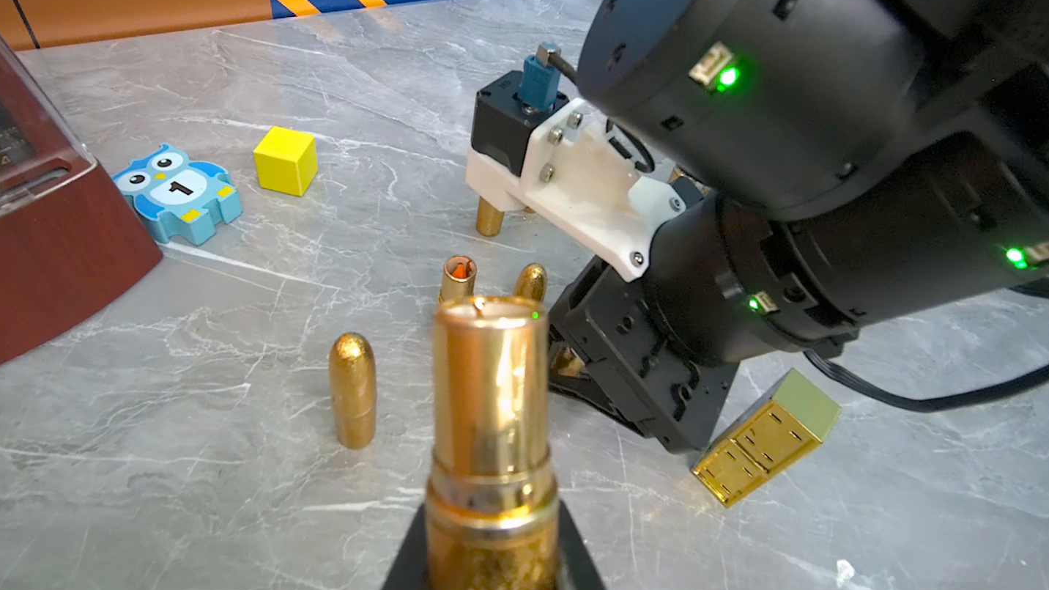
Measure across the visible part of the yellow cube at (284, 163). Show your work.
Physical size ~ 3.9 cm
Edges: (279, 191), (291, 131)
Size in the image = sqrt((291 - 279)**2 + (191 - 131)**2) = 61 px
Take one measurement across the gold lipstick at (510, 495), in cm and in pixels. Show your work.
Physical size ~ 1.8 cm
Edges: (427, 495), (557, 495)
Size in the image = 557 - 427 = 130 px
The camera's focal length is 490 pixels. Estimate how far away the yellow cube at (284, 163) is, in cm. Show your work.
Distance from the camera = focal length * physical size / size in the image = 490 * 3.9 / 61 = 31.3 cm
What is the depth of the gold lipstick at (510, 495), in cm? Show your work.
Distance from the camera = focal length * physical size / size in the image = 490 * 1.8 / 130 = 6.8 cm
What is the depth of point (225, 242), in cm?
30.3
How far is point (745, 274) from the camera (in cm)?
15.8
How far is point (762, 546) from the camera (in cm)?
23.6
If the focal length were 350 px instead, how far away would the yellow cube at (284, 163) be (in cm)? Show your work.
Distance from the camera = focal length * physical size / size in the image = 350 * 3.9 / 61 = 22.4 cm
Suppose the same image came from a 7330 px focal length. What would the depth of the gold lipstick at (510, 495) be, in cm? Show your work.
Distance from the camera = focal length * physical size / size in the image = 7330 * 1.8 / 130 = 101.5 cm
